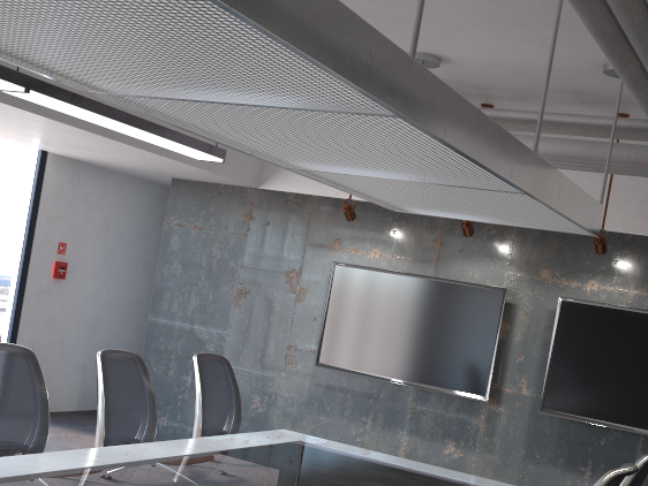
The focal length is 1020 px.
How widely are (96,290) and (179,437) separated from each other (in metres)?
1.92

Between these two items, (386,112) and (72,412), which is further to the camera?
(72,412)

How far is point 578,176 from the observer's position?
8435 millimetres

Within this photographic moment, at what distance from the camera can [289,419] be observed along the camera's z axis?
30.6 ft

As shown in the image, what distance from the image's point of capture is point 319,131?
4.19 metres

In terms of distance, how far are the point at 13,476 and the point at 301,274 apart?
18.3 feet

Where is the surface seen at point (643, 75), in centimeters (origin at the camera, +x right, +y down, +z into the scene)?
(138, -72, 449)

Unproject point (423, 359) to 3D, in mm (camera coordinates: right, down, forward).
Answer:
(850, 999, 8691)

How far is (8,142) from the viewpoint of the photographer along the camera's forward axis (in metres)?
9.38

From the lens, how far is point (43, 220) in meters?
9.86

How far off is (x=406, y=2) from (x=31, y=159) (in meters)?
5.05

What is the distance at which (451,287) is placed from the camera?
8.66m

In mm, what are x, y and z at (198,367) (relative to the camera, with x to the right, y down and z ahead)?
(-771, 771, 6254)

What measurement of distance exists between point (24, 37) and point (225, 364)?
3.60 metres

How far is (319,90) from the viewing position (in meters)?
3.33

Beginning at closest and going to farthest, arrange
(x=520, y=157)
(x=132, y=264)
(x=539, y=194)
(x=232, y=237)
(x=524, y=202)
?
(x=520, y=157) < (x=539, y=194) < (x=524, y=202) < (x=232, y=237) < (x=132, y=264)

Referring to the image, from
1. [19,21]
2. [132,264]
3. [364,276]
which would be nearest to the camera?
[19,21]

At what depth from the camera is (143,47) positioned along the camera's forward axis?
3.13 metres

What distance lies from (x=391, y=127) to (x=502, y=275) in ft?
16.5

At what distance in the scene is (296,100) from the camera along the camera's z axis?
358cm

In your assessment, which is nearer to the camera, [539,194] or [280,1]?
[280,1]

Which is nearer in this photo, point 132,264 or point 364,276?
point 364,276

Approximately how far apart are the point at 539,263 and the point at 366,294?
152 centimetres
